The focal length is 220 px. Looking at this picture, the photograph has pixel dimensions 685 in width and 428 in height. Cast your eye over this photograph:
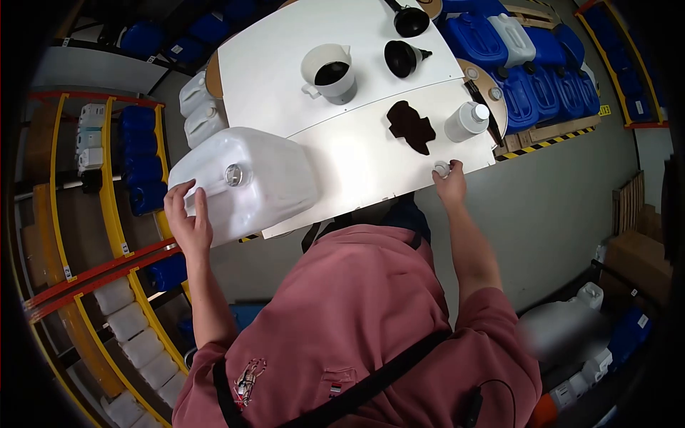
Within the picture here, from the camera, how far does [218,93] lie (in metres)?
0.767

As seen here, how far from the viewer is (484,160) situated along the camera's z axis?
62.2cm

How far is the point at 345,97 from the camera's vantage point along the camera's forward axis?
65.5 cm

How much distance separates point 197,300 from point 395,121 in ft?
2.303

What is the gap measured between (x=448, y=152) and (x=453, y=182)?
18.3 cm

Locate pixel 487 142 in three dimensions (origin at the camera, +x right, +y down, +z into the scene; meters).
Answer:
(0.491, -0.234, 0.617)

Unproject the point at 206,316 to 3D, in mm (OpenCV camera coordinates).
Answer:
(-248, 190, 301)

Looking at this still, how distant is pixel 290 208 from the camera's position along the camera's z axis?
1.635ft

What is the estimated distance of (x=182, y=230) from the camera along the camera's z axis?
28.4 centimetres

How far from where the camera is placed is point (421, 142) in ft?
2.126

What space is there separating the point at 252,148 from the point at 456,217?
1.501 feet

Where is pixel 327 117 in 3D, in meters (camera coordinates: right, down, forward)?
(-0.060, -0.312, 0.692)

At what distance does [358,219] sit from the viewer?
1.391 metres

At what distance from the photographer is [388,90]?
64.4 cm

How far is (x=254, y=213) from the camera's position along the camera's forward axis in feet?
1.228

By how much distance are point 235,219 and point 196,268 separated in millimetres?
118
